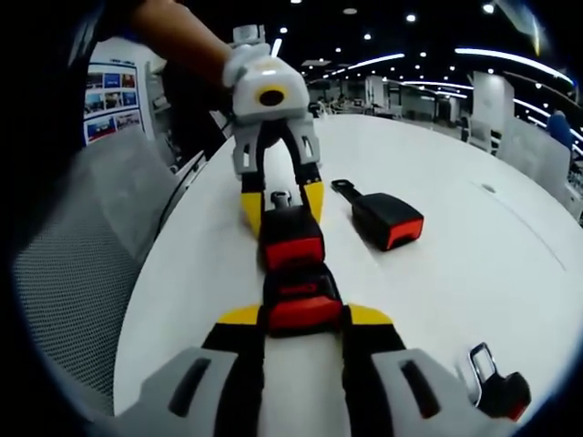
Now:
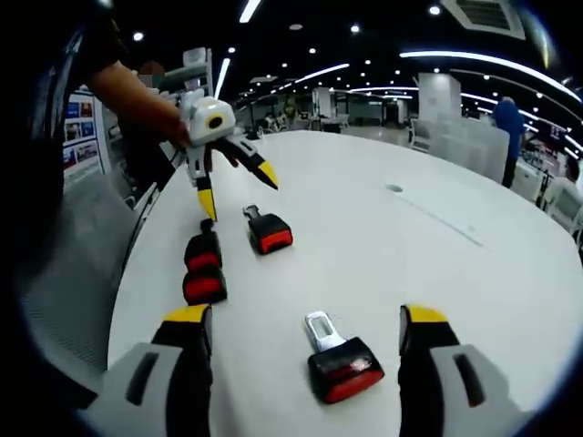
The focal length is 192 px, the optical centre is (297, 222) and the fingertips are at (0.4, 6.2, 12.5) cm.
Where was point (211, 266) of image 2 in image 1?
[312, 255]
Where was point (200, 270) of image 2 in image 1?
[294, 259]
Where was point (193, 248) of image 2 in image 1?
[277, 228]
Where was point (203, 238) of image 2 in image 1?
[289, 216]
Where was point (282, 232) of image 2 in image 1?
[415, 222]
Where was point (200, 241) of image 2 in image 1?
[290, 220]
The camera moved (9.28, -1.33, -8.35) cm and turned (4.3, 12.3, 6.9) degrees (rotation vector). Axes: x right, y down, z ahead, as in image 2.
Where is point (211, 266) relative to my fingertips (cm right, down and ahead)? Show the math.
Same point in image 1: (312, 255)
Lens distortion: too large to triangulate
Depth ≈ 21.2 cm
Right of the camera ≈ -10.4 cm
Down from the camera ≈ 5.4 cm
Offset = (right, down, depth) − fingertips = (-10.4, 5.4, 21.2) − (0.4, 6.2, 12.5) = (-10.8, -0.8, 8.7) cm
Between the fingers? no
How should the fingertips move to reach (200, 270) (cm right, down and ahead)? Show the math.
Same point in image 1: (294, 259)
Lens distortion: too large to triangulate
Depth ≈ 19.9 cm
Right of the camera ≈ -11.3 cm
Down from the camera ≈ 5.7 cm
Offset = (right, down, depth) − fingertips = (-11.3, 5.7, 19.9) − (0.4, 6.2, 12.5) = (-11.7, -0.5, 7.4) cm
Between the fingers? no
